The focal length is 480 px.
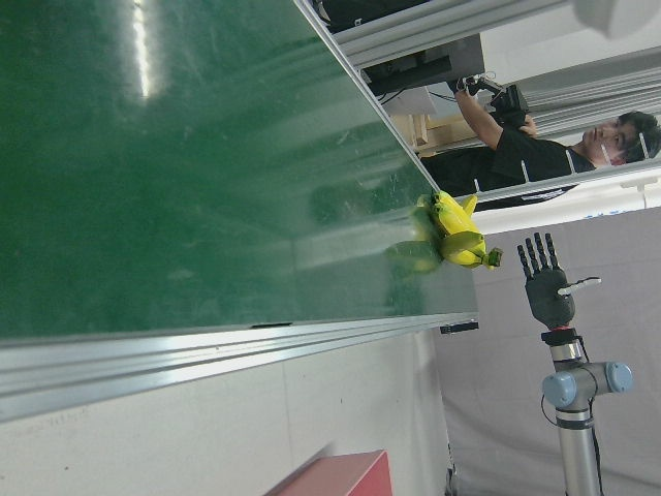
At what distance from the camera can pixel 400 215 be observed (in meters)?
0.640

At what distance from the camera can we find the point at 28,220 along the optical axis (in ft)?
0.428

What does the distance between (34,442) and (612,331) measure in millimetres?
1609

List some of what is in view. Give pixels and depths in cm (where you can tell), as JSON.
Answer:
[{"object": "bananas", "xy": [454, 233]}, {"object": "person", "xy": [537, 156], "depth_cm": 175.6}]

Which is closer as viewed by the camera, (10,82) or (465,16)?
(10,82)

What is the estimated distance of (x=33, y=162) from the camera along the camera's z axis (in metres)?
0.135

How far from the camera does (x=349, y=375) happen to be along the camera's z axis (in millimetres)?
910

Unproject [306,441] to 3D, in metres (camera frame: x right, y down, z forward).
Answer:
(-0.039, 0.289, 0.713)

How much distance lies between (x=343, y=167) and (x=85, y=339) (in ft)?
0.999

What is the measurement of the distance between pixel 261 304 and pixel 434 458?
138.4cm

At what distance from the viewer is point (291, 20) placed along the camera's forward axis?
0.359 m

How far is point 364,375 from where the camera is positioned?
3.217 feet

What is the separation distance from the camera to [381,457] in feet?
2.369

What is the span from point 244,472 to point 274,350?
14.80 inches

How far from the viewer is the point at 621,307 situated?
1.500 meters

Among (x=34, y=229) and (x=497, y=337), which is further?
(x=497, y=337)

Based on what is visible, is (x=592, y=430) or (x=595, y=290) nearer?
(x=592, y=430)

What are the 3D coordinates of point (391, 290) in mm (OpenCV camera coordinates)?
(65, 46, 520)
